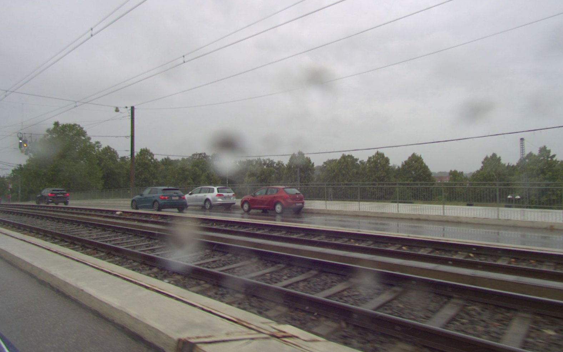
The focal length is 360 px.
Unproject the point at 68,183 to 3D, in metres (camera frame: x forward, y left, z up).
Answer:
(63.88, 37.98, -1.32)

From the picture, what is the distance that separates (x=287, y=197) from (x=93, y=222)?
8.91 m

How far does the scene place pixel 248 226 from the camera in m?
11.2

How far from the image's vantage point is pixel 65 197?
3285 cm

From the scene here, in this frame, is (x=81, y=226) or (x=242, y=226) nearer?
(x=242, y=226)

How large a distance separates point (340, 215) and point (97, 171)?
64636 millimetres

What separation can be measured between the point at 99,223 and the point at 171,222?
8.02 ft

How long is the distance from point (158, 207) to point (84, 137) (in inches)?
2366

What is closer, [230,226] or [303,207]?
[230,226]

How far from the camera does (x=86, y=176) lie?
65605mm

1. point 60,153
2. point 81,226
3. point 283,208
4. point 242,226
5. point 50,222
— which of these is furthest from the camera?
point 60,153

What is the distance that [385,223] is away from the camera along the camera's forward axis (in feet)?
54.2

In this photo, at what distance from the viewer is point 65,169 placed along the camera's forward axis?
63.3 metres

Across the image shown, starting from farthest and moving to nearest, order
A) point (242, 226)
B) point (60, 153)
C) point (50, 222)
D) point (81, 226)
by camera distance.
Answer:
point (60, 153), point (50, 222), point (81, 226), point (242, 226)

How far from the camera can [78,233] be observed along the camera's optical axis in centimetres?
1036

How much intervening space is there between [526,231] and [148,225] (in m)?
13.5

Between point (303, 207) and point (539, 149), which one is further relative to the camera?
point (539, 149)

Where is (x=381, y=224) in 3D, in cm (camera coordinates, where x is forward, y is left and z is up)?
(1666, -468, -221)

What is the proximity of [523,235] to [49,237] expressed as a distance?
15.5m

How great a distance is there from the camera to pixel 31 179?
209 feet

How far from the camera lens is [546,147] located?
69.2 meters

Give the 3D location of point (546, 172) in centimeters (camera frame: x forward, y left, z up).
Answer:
(6686, -5018, 58)

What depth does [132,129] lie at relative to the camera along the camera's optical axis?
44588mm
